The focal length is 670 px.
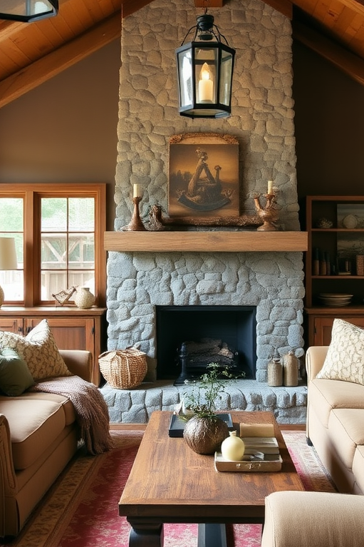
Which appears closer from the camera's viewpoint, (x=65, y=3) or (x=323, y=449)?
(x=323, y=449)

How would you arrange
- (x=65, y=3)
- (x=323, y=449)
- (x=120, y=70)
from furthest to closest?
(x=120, y=70), (x=65, y=3), (x=323, y=449)

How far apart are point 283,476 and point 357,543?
3.72 ft

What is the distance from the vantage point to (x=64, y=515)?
3.67m

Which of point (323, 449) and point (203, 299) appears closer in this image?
point (323, 449)

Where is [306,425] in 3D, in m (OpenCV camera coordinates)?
(0.95, 1.15, 5.17)

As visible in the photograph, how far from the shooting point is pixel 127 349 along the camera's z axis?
6.22 metres

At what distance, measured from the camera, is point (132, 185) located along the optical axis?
6.38 meters

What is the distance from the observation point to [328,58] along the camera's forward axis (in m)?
6.62

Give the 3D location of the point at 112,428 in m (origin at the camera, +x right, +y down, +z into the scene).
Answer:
(-0.58, 1.28, 5.66)

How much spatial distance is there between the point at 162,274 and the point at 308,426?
6.90 ft

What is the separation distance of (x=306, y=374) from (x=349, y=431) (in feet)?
8.14

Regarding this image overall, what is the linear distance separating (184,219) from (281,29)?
2.05 metres

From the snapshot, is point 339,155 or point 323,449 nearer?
point 323,449

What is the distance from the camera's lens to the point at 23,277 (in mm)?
6969

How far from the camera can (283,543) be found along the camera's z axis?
1.95 metres

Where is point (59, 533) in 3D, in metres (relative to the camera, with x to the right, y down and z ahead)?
(-0.62, 1.31, 3.44)

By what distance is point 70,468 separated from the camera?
176 inches

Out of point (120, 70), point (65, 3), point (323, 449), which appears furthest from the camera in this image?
point (120, 70)

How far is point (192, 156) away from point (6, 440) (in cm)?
375

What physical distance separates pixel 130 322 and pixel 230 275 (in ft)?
3.44

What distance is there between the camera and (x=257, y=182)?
6.38 metres

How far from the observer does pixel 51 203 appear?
6.98 m
